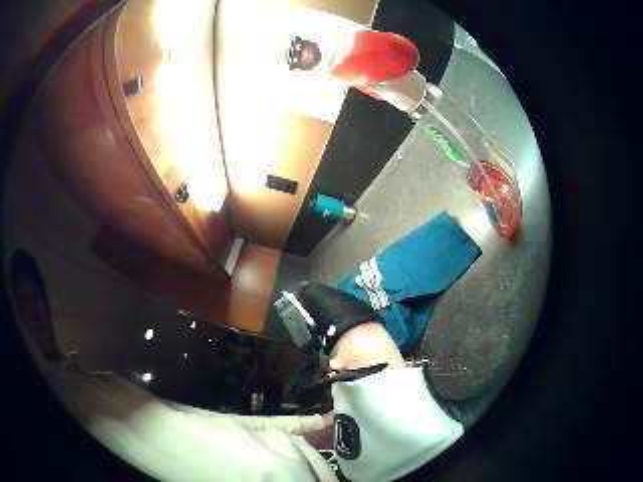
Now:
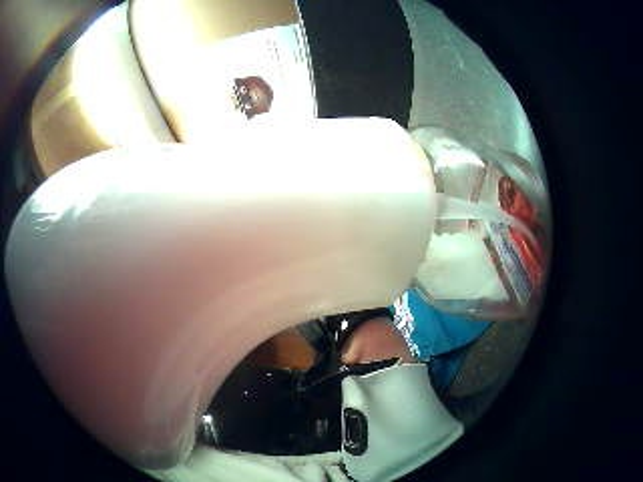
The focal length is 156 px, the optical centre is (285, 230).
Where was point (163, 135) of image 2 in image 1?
[205, 53]
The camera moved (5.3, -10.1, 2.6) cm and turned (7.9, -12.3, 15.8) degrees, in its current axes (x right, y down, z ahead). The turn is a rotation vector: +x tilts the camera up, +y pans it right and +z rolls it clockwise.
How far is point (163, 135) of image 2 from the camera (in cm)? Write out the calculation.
In image 1: (205, 53)
Lens distortion: too large to triangulate
Estimated depth ≈ 28.1 cm
